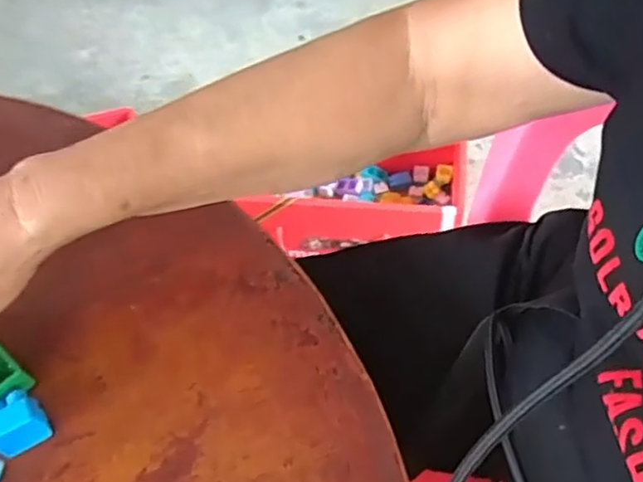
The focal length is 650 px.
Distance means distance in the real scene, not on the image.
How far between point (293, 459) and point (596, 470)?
15.9 centimetres

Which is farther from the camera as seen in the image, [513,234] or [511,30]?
[513,234]

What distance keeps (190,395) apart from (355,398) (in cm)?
9.4

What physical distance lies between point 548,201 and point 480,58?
25.1cm

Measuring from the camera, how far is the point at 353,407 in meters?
0.368

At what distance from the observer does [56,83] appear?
56.90 inches

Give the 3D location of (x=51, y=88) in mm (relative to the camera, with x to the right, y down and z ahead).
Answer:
(-548, -315, 1432)

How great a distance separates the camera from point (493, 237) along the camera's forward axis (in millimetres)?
484

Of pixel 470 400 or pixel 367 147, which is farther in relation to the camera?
pixel 470 400

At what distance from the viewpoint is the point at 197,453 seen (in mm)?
364

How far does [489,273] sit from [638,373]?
0.666 ft

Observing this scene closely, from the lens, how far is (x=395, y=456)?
35.3 cm

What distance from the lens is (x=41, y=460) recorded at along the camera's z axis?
14.71 inches

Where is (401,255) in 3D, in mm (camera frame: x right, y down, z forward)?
(63, 11, 494)

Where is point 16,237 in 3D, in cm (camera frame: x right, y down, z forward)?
(-14.0, -0.1, 32.5)

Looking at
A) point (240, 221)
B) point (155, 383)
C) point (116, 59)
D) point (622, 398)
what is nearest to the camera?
point (622, 398)

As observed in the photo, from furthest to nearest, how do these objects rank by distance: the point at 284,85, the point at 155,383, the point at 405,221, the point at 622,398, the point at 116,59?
1. the point at 116,59
2. the point at 405,221
3. the point at 155,383
4. the point at 284,85
5. the point at 622,398

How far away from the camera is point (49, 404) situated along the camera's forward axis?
1.276 ft

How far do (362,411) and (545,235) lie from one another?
201 mm

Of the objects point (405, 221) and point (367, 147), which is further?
point (405, 221)

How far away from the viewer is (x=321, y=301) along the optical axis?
1.341ft

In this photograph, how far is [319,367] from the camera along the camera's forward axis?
0.383 m

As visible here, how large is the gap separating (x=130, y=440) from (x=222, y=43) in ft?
3.877
